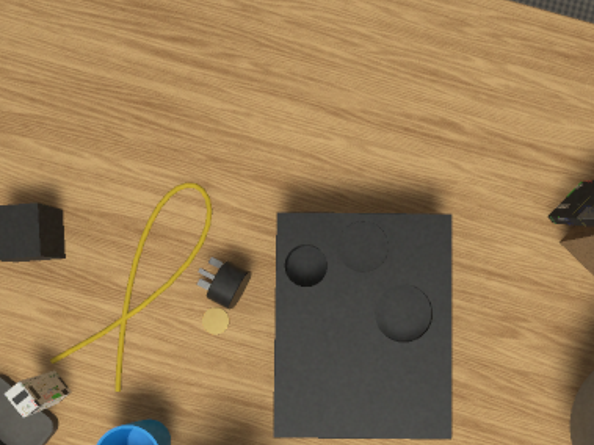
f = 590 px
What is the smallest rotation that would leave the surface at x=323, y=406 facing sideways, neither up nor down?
approximately 90 degrees
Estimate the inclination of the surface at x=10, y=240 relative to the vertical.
approximately 90 degrees
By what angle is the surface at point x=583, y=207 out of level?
approximately 78 degrees
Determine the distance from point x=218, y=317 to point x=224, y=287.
approximately 2 inches
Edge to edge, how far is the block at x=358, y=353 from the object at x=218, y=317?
approximately 2 inches
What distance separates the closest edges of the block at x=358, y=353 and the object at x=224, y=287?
approximately 1 inch
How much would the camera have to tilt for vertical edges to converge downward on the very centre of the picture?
approximately 7 degrees
